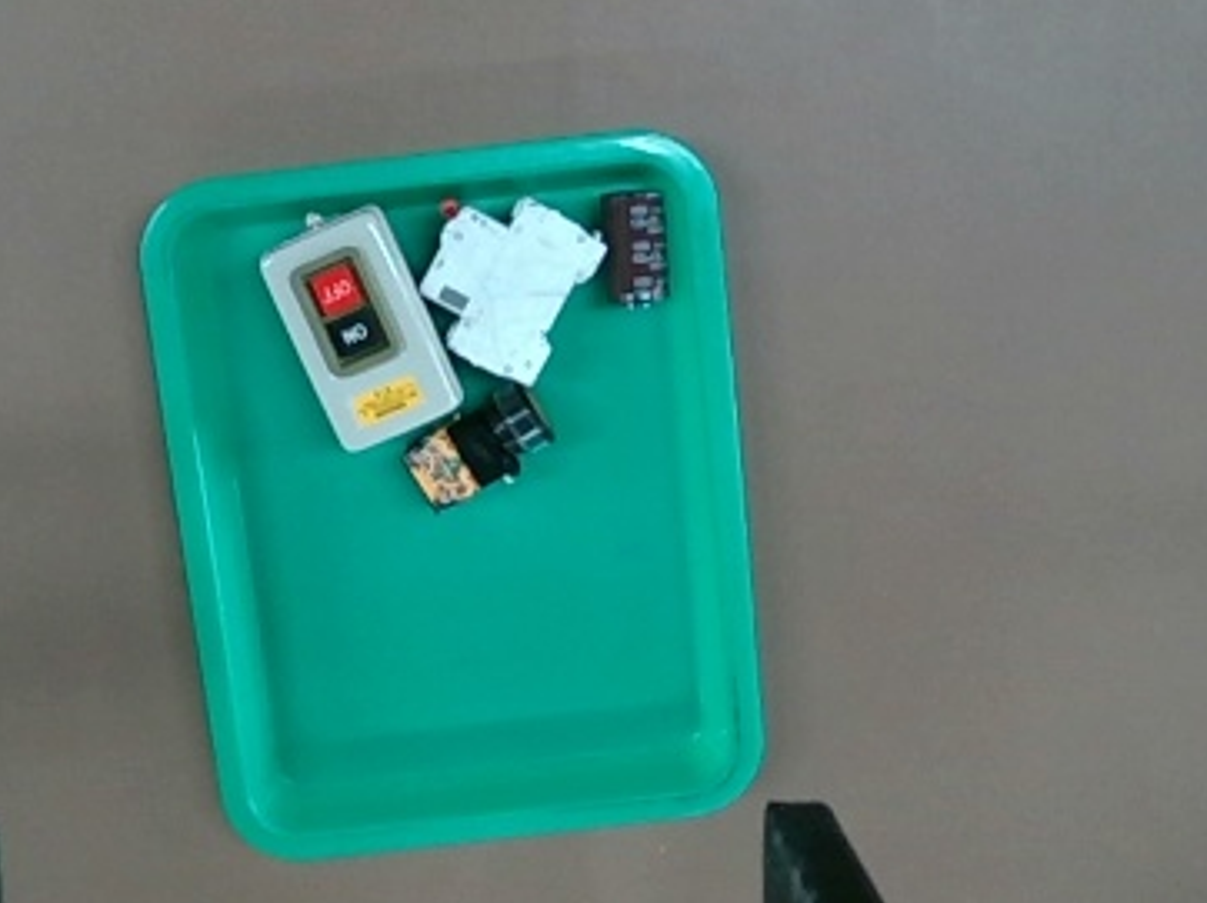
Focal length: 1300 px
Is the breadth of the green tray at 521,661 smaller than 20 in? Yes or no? Yes.
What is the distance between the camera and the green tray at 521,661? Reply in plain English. Along the camera's viewing axis, the green tray at 521,661 is 0.646 m out.
